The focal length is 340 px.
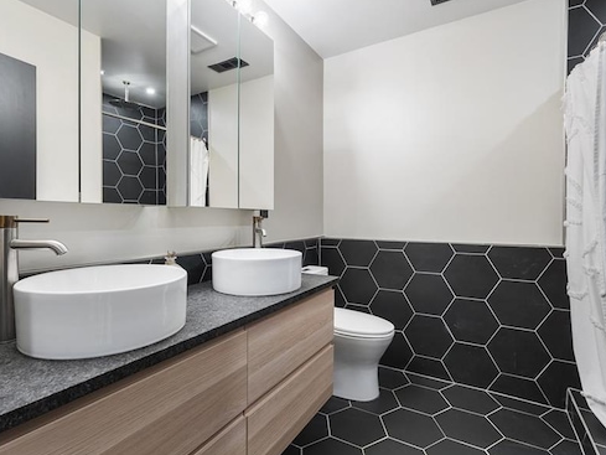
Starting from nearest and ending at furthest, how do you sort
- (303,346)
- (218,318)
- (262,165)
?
(218,318) < (303,346) < (262,165)

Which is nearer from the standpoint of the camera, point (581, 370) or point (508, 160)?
point (581, 370)

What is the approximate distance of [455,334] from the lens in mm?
2266

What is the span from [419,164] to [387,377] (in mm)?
1474

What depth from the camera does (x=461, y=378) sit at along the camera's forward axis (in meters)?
2.26

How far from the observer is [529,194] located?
6.75 feet

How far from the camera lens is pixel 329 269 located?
2.70 m

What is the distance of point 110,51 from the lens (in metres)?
1.20

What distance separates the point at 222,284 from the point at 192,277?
244 millimetres

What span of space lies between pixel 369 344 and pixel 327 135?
160 centimetres

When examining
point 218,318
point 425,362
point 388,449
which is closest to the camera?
point 218,318

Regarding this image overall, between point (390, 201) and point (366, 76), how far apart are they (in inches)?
38.1

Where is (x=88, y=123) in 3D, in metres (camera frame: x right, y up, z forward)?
(-0.74, 0.36, 1.14)

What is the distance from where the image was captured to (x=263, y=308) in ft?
3.80

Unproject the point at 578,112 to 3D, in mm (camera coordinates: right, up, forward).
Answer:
(1274, 536, 1594)

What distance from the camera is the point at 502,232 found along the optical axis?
213 centimetres

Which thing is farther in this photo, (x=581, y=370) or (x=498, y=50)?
(x=498, y=50)

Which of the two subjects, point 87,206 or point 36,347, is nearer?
point 36,347

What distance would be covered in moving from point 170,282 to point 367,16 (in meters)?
2.13

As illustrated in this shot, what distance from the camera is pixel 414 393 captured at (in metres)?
2.15

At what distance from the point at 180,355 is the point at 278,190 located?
143 centimetres

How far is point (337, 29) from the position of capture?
90.6 inches

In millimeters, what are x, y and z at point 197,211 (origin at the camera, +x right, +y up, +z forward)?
(-510, 79, 1616)
